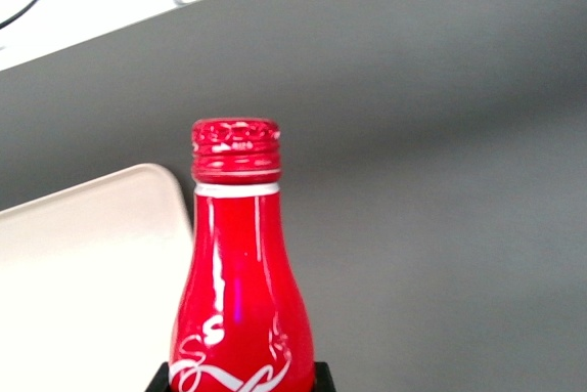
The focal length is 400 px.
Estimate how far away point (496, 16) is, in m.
0.356
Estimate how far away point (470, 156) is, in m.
0.362
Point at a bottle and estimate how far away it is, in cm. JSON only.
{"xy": [242, 352], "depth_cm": 11.3}
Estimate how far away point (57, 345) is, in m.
0.418
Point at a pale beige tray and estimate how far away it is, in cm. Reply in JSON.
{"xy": [58, 287], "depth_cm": 41.7}
